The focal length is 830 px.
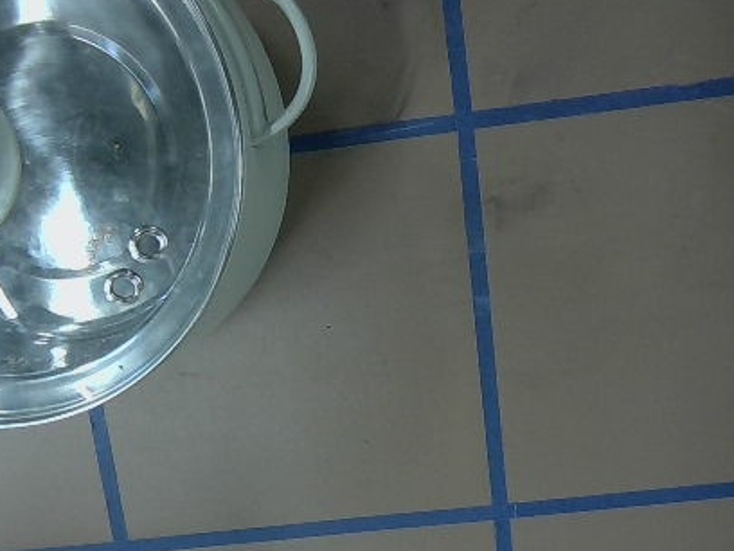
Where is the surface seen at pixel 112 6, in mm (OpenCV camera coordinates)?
(-110, -116, 367)

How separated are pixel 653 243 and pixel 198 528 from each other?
1.085ft

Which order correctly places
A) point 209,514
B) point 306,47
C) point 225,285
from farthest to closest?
point 209,514, point 225,285, point 306,47

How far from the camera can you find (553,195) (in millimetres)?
479

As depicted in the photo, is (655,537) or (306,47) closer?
(306,47)

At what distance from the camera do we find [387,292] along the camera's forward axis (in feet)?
1.621

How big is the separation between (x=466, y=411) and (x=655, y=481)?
12.4 centimetres

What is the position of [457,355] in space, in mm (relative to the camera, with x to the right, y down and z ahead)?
(55, 48, 498)

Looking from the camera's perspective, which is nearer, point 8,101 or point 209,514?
point 8,101

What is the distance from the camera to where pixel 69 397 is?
38.5 centimetres

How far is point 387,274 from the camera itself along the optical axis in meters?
0.493

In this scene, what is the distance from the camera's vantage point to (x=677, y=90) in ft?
1.528

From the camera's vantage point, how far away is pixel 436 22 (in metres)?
0.468

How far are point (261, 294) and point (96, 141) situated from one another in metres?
0.153

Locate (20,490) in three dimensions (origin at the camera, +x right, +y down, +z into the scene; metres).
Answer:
(-0.223, 0.139, 0.531)

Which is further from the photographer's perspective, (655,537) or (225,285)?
(655,537)

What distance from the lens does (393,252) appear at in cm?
49.0

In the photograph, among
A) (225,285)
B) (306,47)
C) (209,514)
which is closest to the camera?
(306,47)

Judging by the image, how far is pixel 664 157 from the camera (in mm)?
472

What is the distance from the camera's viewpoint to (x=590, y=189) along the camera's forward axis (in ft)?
1.565

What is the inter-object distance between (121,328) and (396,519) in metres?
0.226

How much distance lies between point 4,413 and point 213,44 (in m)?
0.196

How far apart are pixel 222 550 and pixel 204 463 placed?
0.059 meters
